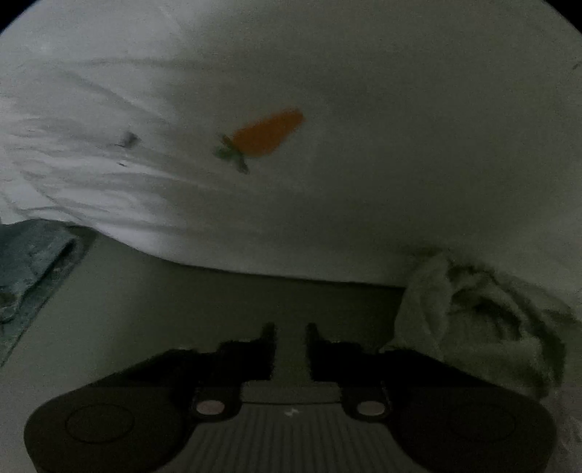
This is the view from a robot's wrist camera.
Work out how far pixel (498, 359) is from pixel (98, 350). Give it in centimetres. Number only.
40.7
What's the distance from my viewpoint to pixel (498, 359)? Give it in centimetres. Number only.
19.7
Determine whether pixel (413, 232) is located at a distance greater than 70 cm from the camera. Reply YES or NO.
NO
